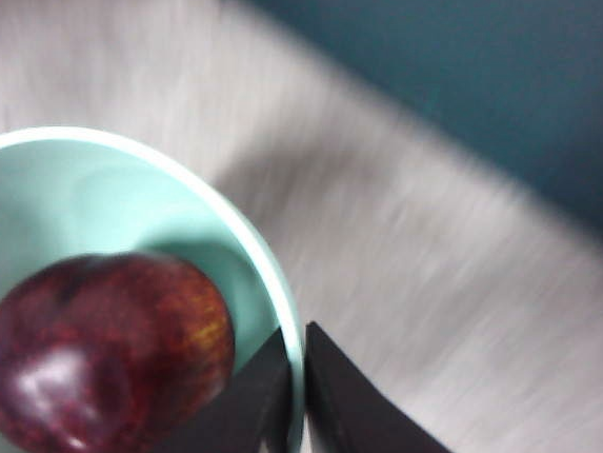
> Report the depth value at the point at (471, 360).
7.0 inches
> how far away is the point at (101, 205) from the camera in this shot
5.6 inches
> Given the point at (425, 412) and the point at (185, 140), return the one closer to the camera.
the point at (425, 412)
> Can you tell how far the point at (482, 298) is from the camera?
7.0 inches
